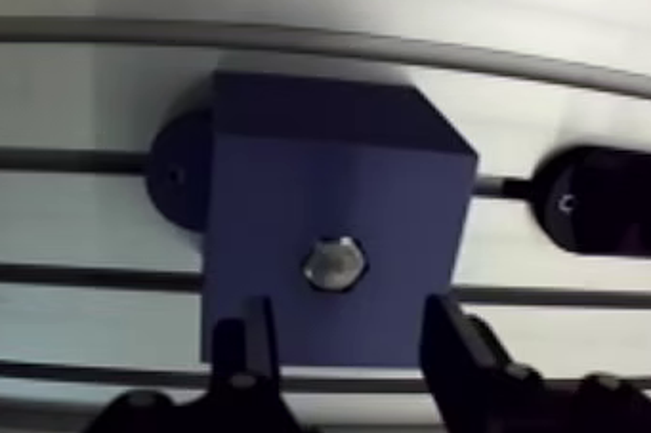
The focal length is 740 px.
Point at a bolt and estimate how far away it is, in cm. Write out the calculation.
Location: (335, 268)
Edge pixels: (304, 264), (367, 264)
Size in the image = 367 − 304 = 63 px
Physical size ≈ 1.9 cm
Distance from the camera = focal length × physical size / size in the image = 740 × 1.9 / 63 = 22.3 cm
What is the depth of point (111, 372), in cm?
32.2
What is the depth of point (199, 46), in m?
0.252
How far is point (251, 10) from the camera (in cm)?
24.3
